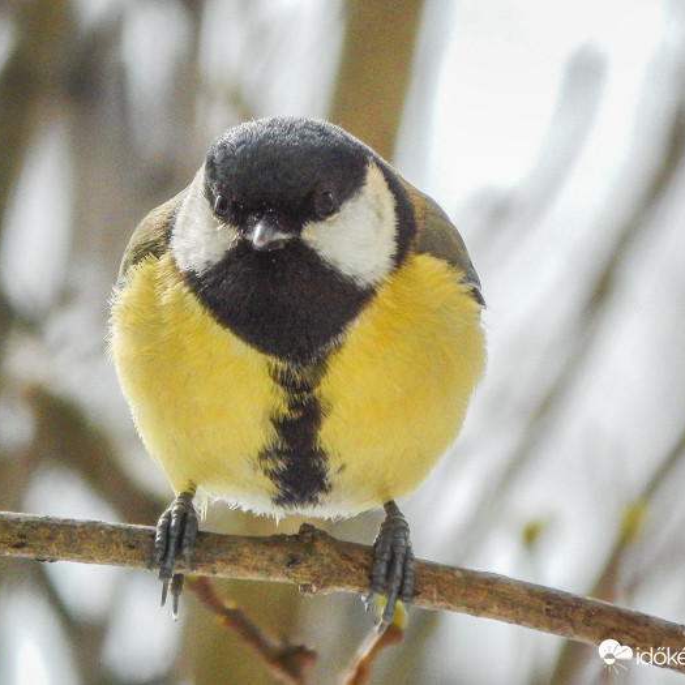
the bird at x=296, y=339 measured width ... 6.4 centimetres
camera range to the bird at x=296, y=339 ... 27.5 centimetres
